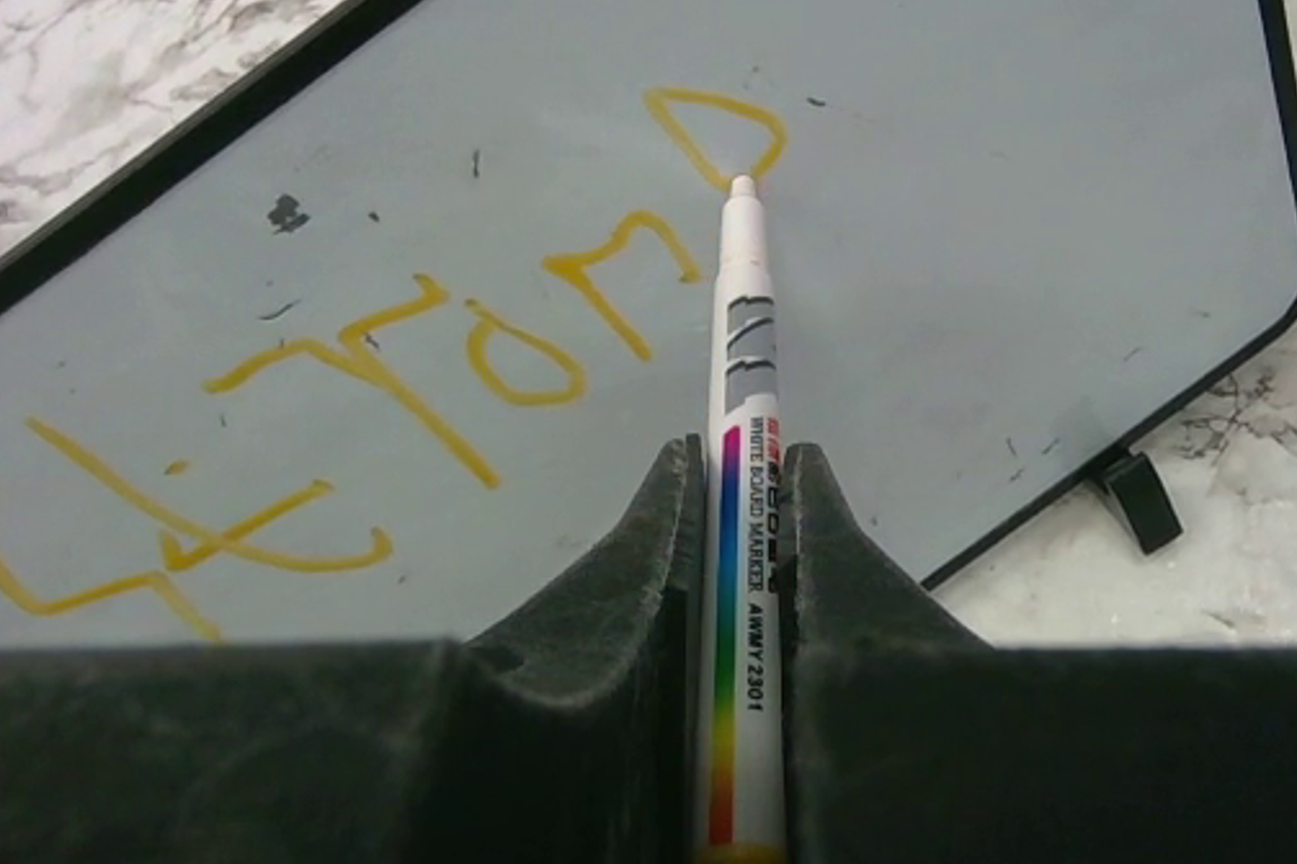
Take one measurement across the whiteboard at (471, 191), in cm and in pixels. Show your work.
Actual size ≈ 24.0 cm
Opposite edges: (25, 249), (1291, 85)
Apparent size = √((1291 − 25)² + (249 − 85)²) = 1277 px
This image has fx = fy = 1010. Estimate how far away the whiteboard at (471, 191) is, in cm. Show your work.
Distance = focal length × actual size / apparent size = 1010 × 24.0 / 1277 = 19.0 cm
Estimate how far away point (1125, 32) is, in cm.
20.0
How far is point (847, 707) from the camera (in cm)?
3.5
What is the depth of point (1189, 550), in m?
0.287
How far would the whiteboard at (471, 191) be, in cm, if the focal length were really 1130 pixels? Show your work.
Distance = focal length × actual size / apparent size = 1130 × 24.0 / 1277 = 21.2 cm
